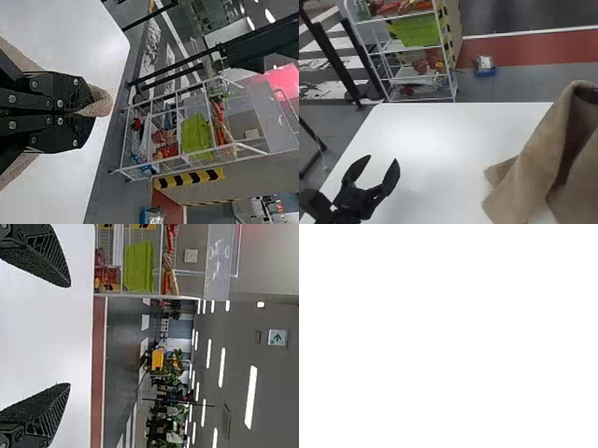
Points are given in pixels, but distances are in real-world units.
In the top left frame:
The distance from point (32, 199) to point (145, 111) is two hundred ten centimetres.
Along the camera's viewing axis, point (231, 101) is two hundred twenty-nine centimetres out.
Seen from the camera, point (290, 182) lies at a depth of two hundred one centimetres.
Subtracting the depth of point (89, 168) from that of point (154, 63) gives three hundred three centimetres.
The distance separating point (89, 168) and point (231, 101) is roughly two hundred ten centimetres.
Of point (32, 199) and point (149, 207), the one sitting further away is point (149, 207).
